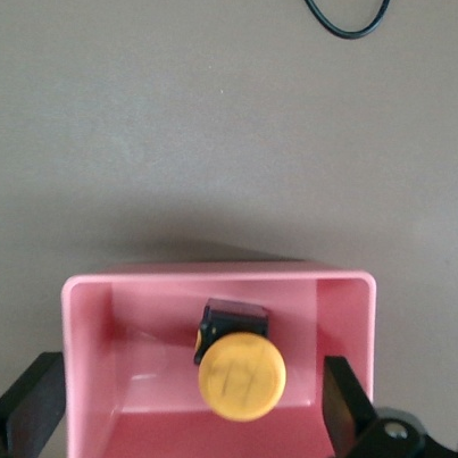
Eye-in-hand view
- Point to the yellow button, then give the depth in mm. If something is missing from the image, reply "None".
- 241,375, 191 millimeters
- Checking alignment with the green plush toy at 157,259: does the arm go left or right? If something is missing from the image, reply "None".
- None
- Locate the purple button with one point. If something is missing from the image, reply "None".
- None
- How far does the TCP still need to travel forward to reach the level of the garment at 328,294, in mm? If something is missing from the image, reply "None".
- None
